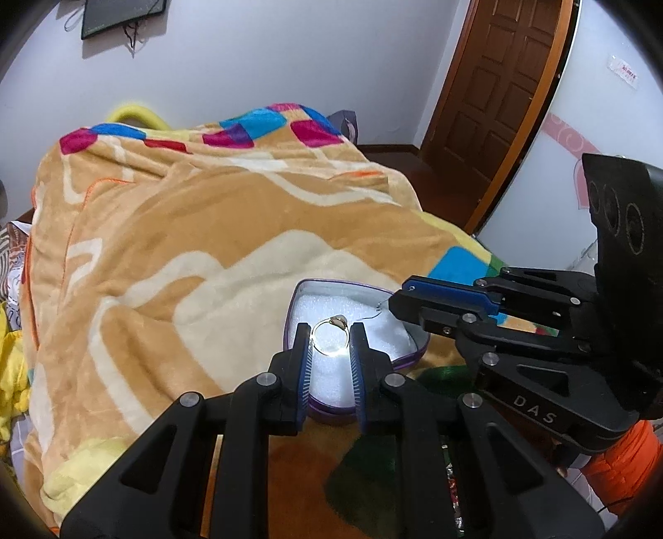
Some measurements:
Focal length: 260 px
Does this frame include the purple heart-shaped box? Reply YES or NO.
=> YES
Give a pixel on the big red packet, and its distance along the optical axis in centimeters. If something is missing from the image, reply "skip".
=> skip
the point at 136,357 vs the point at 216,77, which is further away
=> The point at 216,77 is further.
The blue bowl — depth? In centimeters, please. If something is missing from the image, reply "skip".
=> skip
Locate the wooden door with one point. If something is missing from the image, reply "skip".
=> 496,91
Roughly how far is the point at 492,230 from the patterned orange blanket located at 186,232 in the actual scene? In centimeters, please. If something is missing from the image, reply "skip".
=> It's about 129 centimetres.
